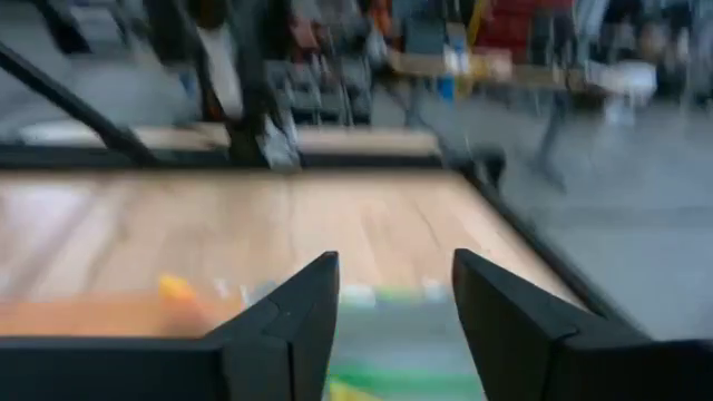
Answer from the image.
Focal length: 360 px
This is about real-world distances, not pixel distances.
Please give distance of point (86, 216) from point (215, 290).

roughly 0.2 m

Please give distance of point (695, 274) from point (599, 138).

roughly 2.2 m

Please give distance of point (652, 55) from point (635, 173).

roughly 1.8 m

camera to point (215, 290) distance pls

roughly 0.3 m

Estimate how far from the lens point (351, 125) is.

roughly 2.2 m

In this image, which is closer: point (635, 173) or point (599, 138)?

point (635, 173)

